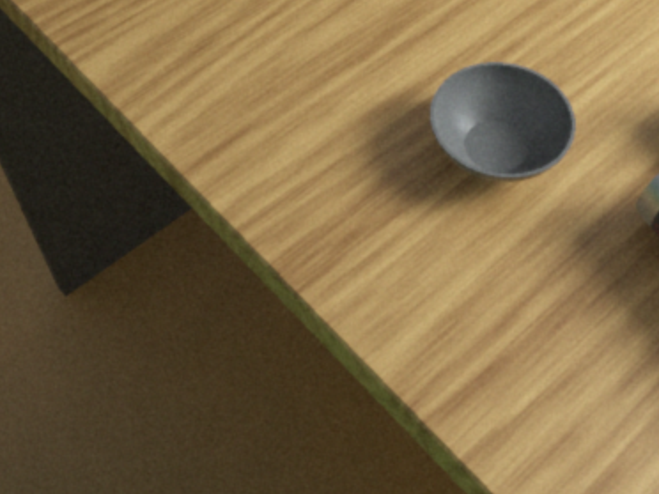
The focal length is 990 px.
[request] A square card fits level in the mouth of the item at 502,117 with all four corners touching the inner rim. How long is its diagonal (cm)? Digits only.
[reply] 8.6
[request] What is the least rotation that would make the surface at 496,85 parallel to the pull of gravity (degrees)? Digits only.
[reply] 36
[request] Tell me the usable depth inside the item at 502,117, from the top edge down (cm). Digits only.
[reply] 3.0
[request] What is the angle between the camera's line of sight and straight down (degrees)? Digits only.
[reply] 30
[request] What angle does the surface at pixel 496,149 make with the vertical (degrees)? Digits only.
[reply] 90
